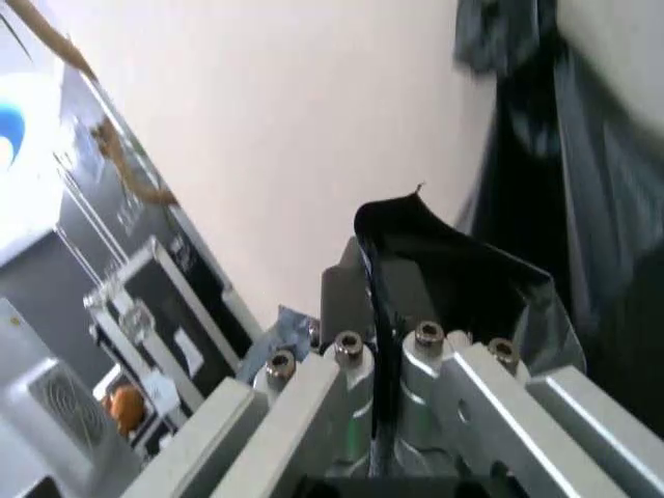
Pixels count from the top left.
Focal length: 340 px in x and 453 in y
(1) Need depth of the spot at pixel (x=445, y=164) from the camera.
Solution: 35.4 cm.
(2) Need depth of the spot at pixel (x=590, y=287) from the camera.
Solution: 24.2 cm.
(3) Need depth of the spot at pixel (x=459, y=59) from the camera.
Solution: 28.0 cm.
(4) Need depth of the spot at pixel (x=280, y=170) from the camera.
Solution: 48.4 cm.
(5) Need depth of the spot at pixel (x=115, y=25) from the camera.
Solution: 51.8 cm.
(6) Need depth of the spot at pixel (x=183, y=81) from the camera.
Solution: 50.4 cm.
